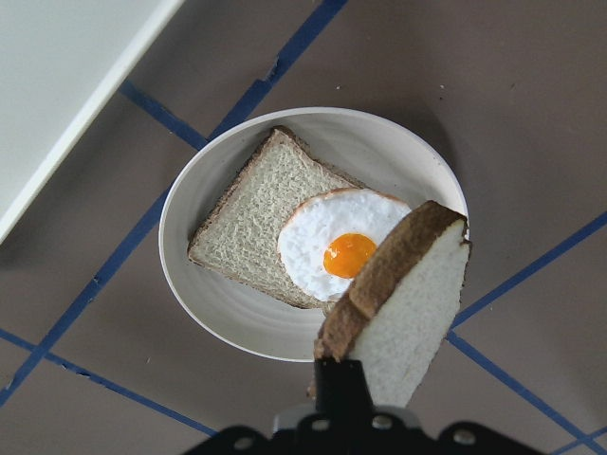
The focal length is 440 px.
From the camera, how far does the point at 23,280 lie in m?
0.322

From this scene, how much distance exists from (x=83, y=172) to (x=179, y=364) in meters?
0.186

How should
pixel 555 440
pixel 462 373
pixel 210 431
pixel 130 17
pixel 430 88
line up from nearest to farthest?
pixel 130 17 → pixel 430 88 → pixel 462 373 → pixel 210 431 → pixel 555 440

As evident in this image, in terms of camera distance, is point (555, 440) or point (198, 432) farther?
point (555, 440)

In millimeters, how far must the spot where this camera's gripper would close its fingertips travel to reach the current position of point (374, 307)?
38

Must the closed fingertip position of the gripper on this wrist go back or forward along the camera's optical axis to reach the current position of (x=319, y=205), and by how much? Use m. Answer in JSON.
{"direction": "forward", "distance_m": 0.106}

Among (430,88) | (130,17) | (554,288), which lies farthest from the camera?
(554,288)

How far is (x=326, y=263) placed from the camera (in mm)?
283

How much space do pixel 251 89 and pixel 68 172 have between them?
130 millimetres

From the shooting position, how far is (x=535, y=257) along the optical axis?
0.327 m

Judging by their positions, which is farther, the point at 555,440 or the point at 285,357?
the point at 555,440

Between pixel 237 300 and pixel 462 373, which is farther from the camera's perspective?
pixel 462 373

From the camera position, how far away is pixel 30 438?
1.407 feet

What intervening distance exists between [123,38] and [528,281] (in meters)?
0.323

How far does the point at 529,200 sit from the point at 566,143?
0.043 m

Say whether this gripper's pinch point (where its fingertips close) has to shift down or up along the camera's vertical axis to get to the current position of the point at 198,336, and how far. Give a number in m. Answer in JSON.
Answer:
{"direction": "down", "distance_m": 0.033}

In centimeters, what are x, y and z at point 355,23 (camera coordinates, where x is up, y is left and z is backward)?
(10.8, -2.5, -23.5)

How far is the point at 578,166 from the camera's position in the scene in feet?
0.942

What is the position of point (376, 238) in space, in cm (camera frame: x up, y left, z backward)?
(-0.9, -4.2, -27.5)

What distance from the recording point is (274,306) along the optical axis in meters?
0.333

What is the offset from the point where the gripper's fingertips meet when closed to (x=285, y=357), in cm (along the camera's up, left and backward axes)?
(-4.1, 2.8, -17.3)

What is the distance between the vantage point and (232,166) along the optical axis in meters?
0.272

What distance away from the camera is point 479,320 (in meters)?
0.361

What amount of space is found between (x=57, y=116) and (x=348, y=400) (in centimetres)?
23.4

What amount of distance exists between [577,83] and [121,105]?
0.268 metres

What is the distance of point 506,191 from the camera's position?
0.295 metres

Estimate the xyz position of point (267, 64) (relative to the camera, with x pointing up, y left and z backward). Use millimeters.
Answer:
(89, 23, -245)
